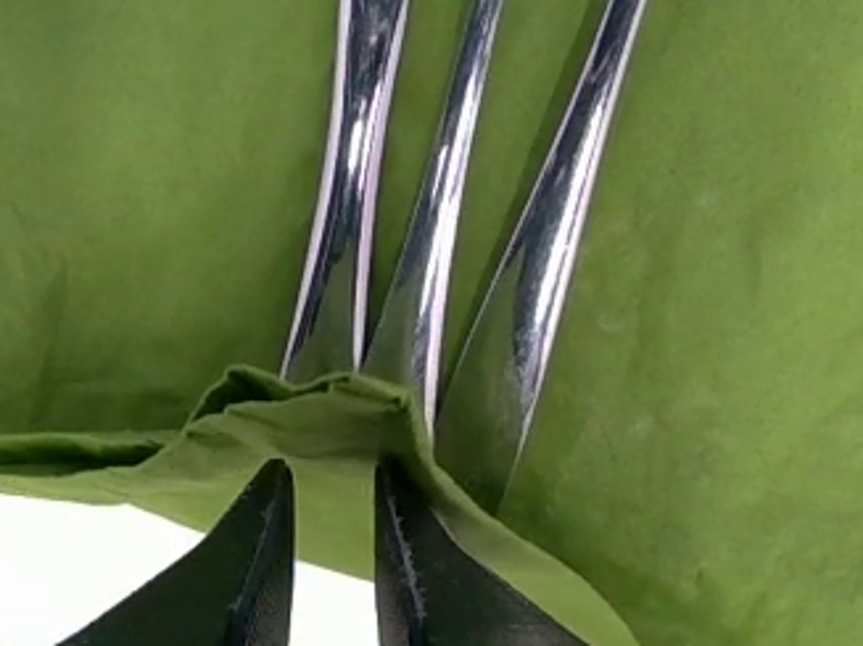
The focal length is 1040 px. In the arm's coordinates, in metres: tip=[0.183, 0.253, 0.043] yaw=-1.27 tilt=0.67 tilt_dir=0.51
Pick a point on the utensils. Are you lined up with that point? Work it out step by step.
Utensils: at (455, 106)
Spot straight below the gripper: (341, 466)
Gap right in the image ≈ 0.015 m
Gap up in the image ≈ 0.055 m
Image right, in the arm's axes = (cos(yaw), sin(yaw)) = (cos(-1.27), sin(-1.27)) = (0.296, -0.955)
Image up, in the arm's axes = (-sin(yaw), cos(yaw)) = (0.955, 0.296)
Move = gap right × image right + gap up × image up = 0.015 × (0.296, -0.955) + 0.055 × (0.955, 0.296) = (0.057, 0.002) m
New position = tip + move = (0.183, 0.253) + (0.057, 0.002) = (0.240, 0.255) m
Distance to move = √(0.057² + 0.002²) = 0.057 m
Lined up (within 0.02 m)? 0.057 ≥ 0.02, so no
